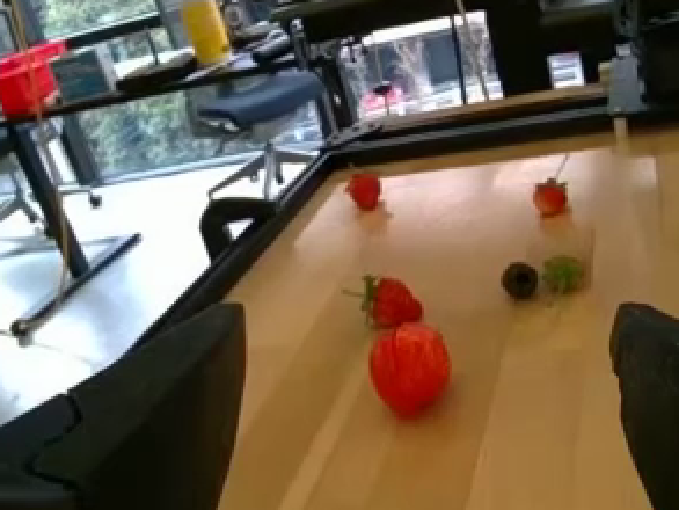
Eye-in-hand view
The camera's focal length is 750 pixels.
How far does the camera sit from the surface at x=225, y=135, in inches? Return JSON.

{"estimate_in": 127.6}

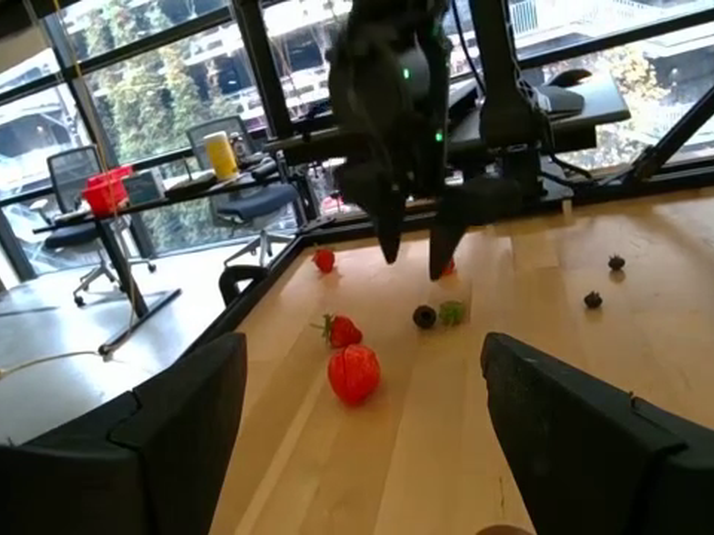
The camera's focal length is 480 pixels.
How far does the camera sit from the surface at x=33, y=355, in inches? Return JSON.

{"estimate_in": 102.7}

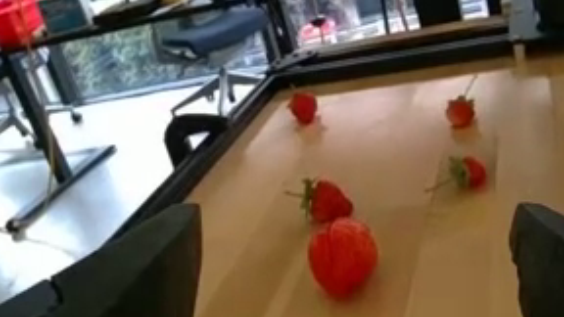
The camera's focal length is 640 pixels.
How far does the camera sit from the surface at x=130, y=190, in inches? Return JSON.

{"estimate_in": 104.0}

